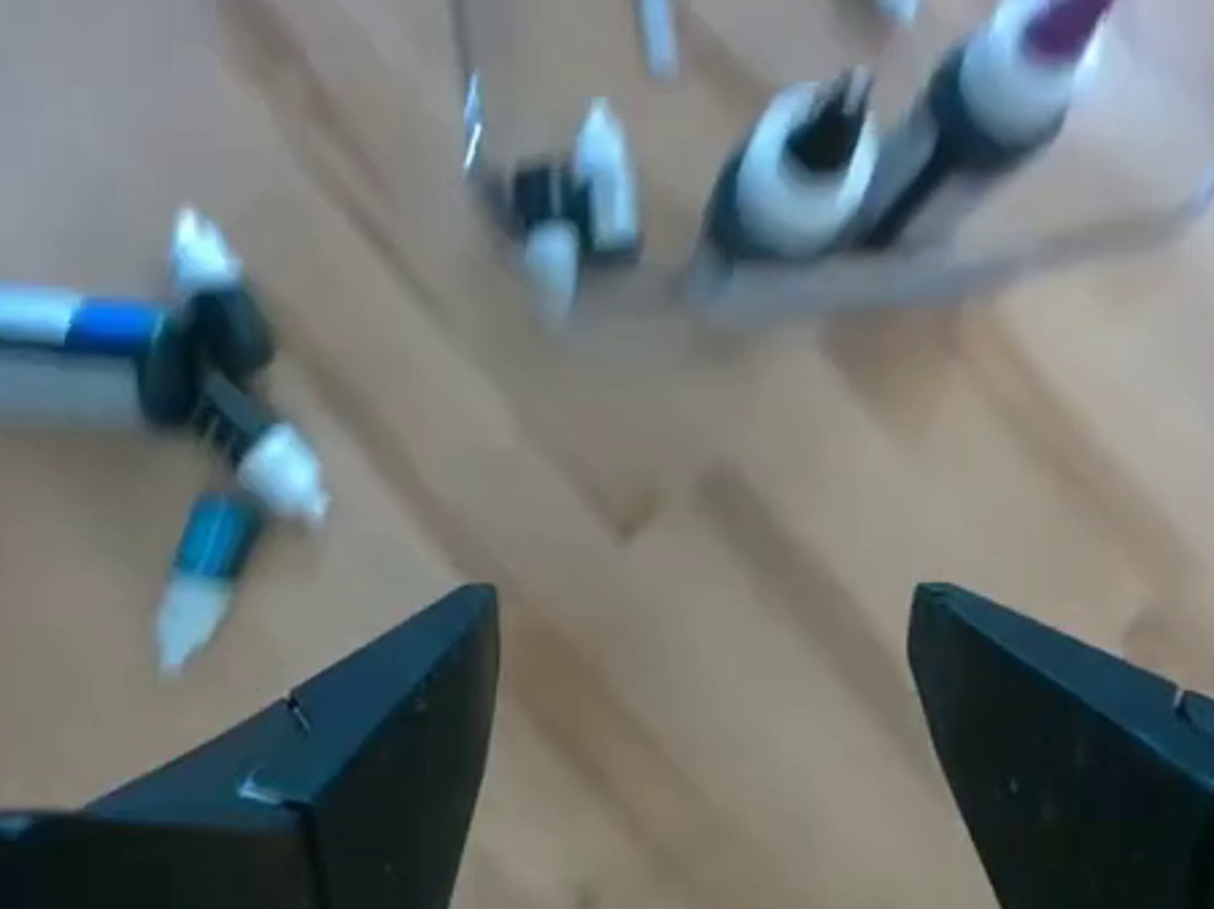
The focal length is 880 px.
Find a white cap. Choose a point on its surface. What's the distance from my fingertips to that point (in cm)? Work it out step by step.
Where the fingertips would meet: at (731, 633), depth ≈ 10.9 cm
White cap: at (279, 470), depth ≈ 24.7 cm
Forward = object depth − fingertip depth = 24.7 − 10.9 = 13.8 cm
Right of the fingertips ≈ -11.4 cm
Down from the fingertips ≈ -2.2 cm
Total distance = √(forward² + right² + down²) = √(13.8² + (-11.4)² + (-2.2)²) = 18.0 cm
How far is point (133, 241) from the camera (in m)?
0.27
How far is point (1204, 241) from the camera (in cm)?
30.8
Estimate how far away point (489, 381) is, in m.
0.27
